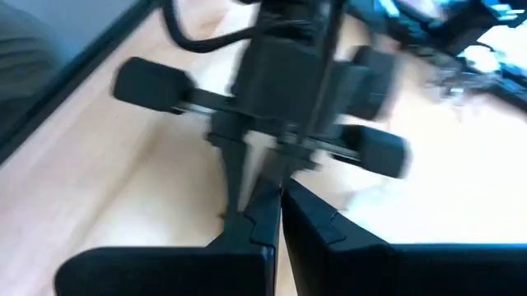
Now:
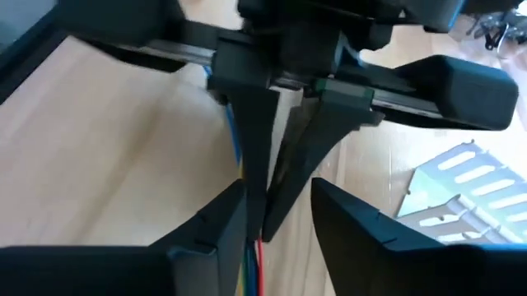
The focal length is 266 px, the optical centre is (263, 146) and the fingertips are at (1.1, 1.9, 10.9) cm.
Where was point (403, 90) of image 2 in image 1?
[338, 143]
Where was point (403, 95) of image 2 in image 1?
[338, 146]
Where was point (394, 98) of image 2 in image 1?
[332, 148]
